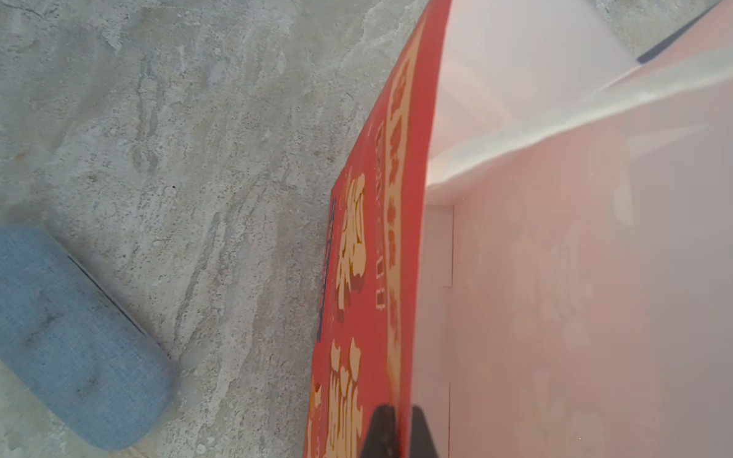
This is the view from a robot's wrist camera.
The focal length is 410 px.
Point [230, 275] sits 34.3cm from the camera.
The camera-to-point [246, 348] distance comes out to 33.6cm.
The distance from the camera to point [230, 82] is 37.4cm.
